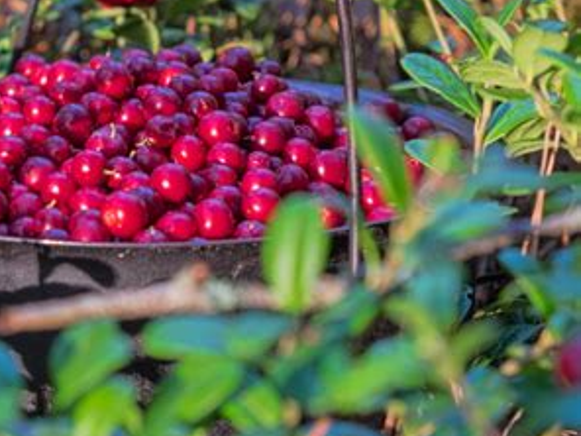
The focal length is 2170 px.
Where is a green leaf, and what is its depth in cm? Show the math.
Location: (295, 252)
Opposite edges: (291, 311), (299, 195)
Apparent span = sqrt((299 - 291)**2 + (311 - 195)**2) = 116 px
True span ~ 2.0 cm
Distance = focal length * true span / apparent span = 2170 * 2.0 / 116 = 37.4 cm
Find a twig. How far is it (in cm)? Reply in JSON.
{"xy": [154, 303], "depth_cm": 37.6}
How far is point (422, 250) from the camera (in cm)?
35.2
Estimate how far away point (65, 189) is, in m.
0.559
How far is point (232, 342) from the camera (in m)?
0.352
